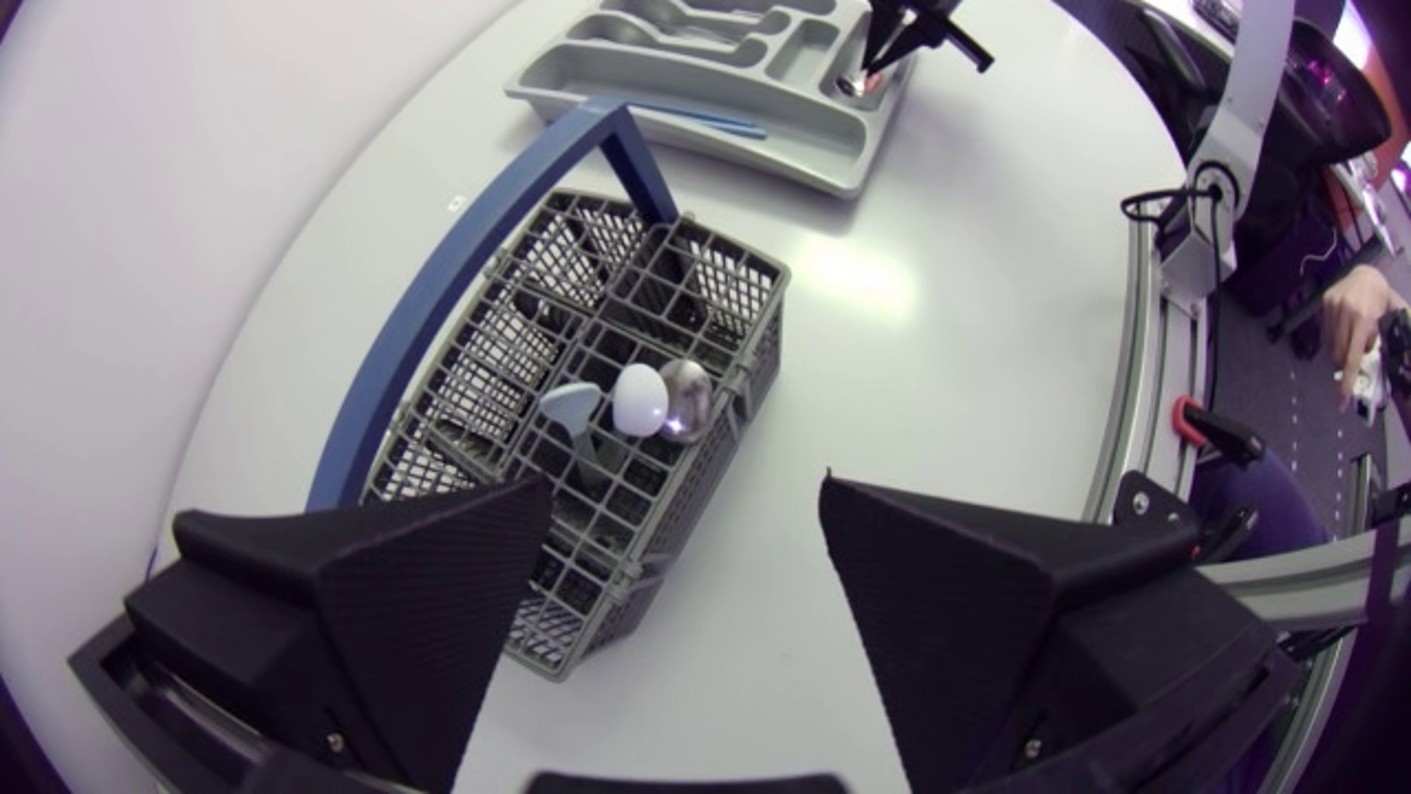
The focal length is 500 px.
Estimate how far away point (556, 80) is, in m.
0.473
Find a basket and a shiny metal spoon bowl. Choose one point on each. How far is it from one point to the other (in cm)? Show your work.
Basket: pixel (620, 287), depth ≈ 23.8 cm
Shiny metal spoon bowl: pixel (684, 373), depth ≈ 19.6 cm
Difference in the image plane ≈ 5.1 cm
Depth difference = 23.8 - 19.6 = 4.2 cm
Distance = √(difference in the image plane² + depth difference²) = √(5.1² + 4.2²) = 6.6 cm
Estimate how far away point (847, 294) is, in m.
0.348
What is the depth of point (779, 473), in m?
0.311
